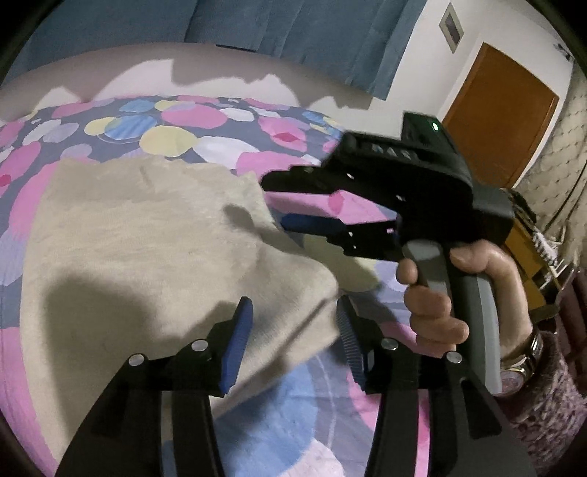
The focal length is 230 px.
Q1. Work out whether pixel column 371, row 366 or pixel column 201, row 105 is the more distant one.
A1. The farther one is pixel column 201, row 105.

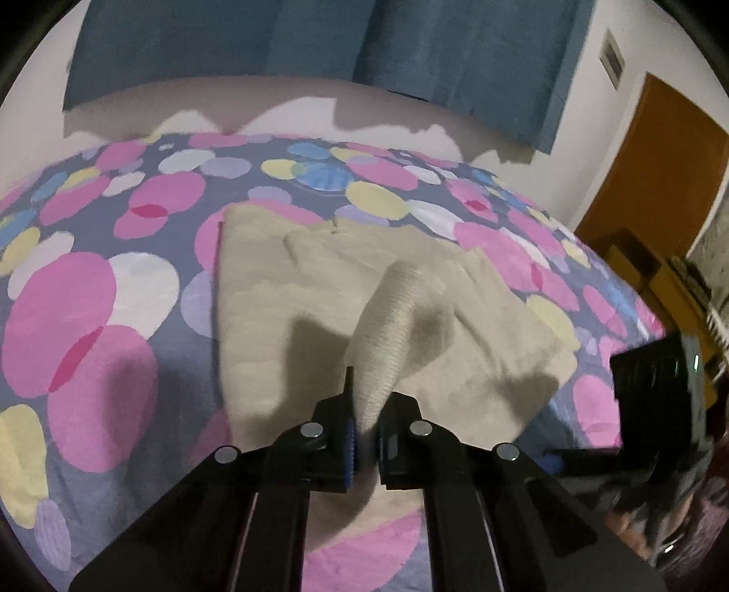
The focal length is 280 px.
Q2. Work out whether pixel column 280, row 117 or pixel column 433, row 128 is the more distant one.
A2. The farther one is pixel column 433, row 128.

